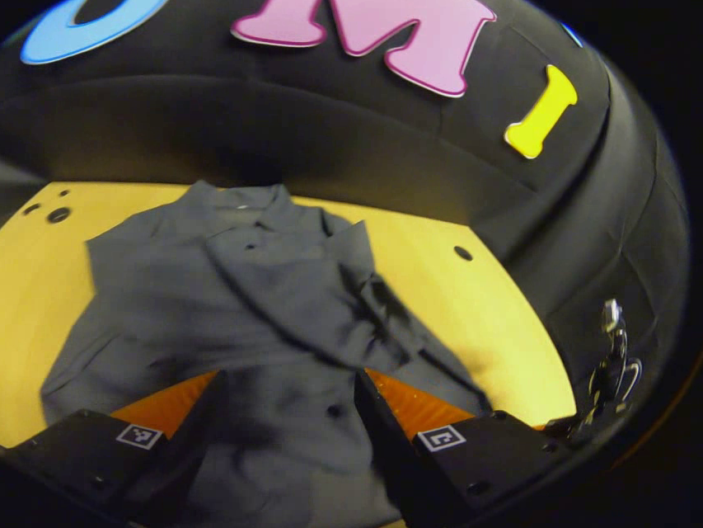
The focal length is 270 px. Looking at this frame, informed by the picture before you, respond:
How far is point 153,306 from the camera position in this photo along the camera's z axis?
0.221m

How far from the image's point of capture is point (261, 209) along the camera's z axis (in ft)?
1.386

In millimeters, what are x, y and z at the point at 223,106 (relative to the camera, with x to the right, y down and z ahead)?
(-169, -260, 283)

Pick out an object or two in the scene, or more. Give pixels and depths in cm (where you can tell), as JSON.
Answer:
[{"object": "yellow wooden table", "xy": [6, 302]}, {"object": "black cloth wall", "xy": [345, 145], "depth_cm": 39.7}, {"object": "garment", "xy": [230, 318], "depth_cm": 23.3}]

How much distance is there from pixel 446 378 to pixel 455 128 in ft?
1.343

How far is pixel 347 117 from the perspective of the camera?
346 mm

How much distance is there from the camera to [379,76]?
0.924 feet

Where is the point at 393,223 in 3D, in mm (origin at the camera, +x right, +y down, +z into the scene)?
(88, -93, 531)

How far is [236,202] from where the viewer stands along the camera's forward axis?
41.2cm

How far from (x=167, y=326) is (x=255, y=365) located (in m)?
0.103

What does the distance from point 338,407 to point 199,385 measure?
0.145 m

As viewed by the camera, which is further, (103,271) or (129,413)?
(103,271)

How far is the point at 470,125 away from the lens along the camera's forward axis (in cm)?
35.5

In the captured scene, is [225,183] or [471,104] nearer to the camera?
[471,104]

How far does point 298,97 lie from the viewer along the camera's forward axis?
299 mm

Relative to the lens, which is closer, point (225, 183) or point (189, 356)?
point (189, 356)

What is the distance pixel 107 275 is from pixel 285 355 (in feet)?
0.830

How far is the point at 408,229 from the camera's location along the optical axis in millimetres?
533
